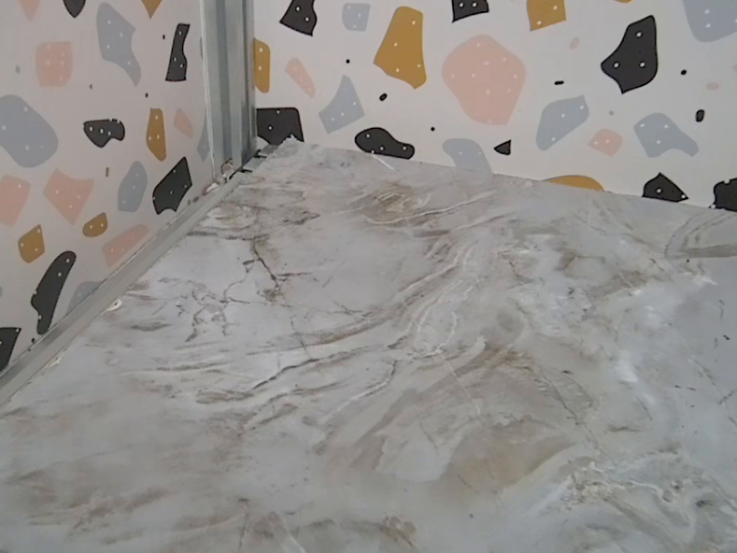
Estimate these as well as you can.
> Quick check: how far is the surface at column 188, row 300 from the surface at column 463, row 343 (centimeters)?
15.1
> What distance is the surface at column 188, row 300 from the camera at (centimeters)?
34.8
> Next: the surface at column 98, row 459 or the surface at column 463, row 343, which is closer to the camera?
surface at column 98, row 459
> What's the camera depth reading for the surface at column 610, row 115 (centimeters)?
49.3
